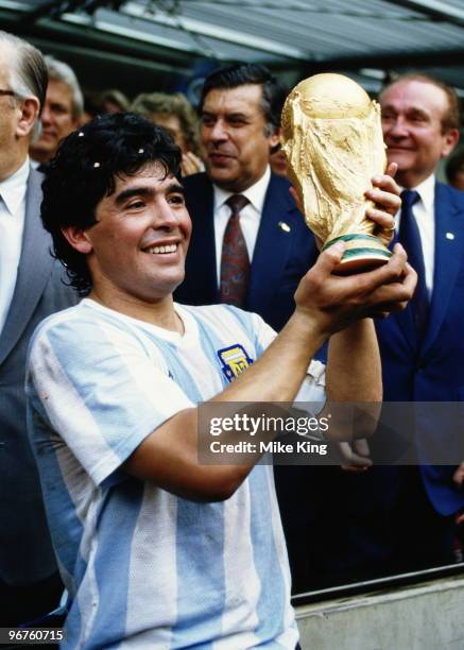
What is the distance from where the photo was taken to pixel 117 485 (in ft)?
5.27

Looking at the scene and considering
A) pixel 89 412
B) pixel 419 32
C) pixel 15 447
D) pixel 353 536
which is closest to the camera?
pixel 89 412

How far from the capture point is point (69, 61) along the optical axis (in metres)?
6.94

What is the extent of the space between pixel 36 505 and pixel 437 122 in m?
2.00

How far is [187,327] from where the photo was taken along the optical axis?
1851 mm

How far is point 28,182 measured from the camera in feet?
8.85

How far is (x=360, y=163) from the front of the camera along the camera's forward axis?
179cm

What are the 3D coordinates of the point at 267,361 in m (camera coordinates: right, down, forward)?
(0.06, 0.06, 1.52)

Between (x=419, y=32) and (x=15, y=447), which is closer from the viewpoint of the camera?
(x=15, y=447)

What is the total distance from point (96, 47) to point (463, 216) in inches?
172

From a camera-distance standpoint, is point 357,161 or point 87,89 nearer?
point 357,161

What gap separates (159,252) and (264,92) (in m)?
1.96

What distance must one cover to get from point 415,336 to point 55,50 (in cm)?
448

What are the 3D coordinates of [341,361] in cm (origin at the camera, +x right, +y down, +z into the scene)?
(21, 7, 184)

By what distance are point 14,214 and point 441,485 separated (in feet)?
5.65

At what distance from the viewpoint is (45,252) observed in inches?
101

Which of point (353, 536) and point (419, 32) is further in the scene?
point (419, 32)

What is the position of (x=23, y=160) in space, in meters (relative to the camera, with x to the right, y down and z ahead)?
(-0.59, -0.47, 2.72)

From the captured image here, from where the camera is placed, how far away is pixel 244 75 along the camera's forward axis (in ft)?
11.7

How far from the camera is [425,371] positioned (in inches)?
128

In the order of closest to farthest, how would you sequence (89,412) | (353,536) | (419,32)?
(89,412), (353,536), (419,32)

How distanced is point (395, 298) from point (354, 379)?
0.95 feet

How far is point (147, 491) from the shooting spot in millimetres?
1610
